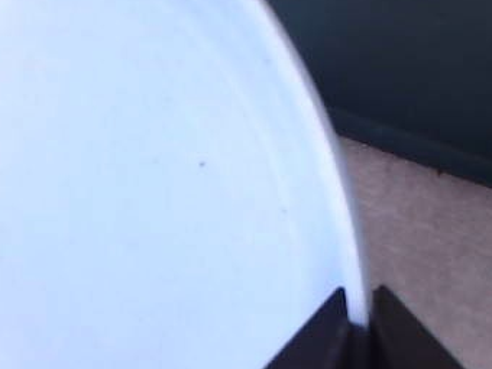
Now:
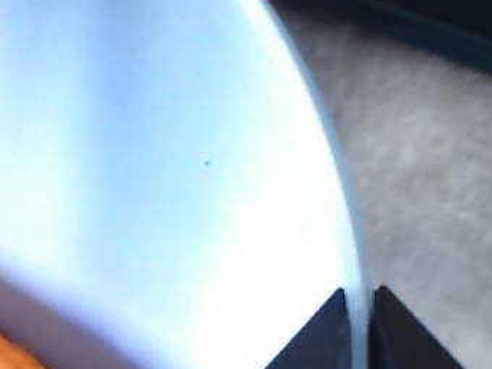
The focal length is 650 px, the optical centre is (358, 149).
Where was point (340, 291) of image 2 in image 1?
on the gripper
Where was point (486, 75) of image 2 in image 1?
[359, 139]
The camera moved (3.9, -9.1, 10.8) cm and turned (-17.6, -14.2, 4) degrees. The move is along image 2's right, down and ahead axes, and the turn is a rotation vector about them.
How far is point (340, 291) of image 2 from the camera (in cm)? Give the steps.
In image 1: it moves with the camera, so can't triangulate
Estimated depth ≈ 11.5 cm
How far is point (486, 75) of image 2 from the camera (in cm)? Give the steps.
In image 1: (359, 139)
Lens distortion: small
Without the rotation = (359, 139) rotated by (17.6, 14.2, -4) degrees = (521, -79)
Shift in y = -79 - 75 = -154 px
Pixels from centre = -79 - 149 = -228 px
Depth = (focal length · move down - pixels from centre · move ahead) / shift = (650 · (-9.1) - (-228) · 10.8) / (-154) = (-5915 - (-2462.4)) / (-154) = -3452.6 / (-154) = 22.4 cm
